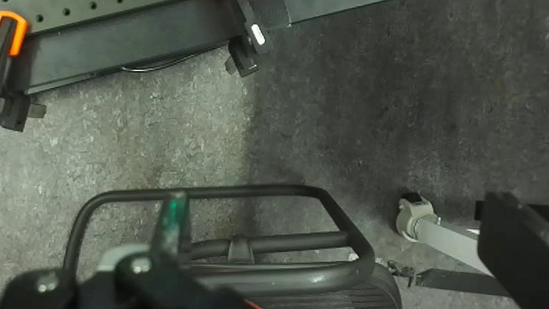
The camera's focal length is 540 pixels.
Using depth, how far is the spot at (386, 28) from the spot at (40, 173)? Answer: Around 3.0 ft.
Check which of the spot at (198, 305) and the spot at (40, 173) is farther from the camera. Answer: The spot at (40, 173).
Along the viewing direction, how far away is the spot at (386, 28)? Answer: Around 4.5 ft.
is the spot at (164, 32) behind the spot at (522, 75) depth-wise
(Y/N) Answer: N.
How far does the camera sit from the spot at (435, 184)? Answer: Around 4.6 ft.
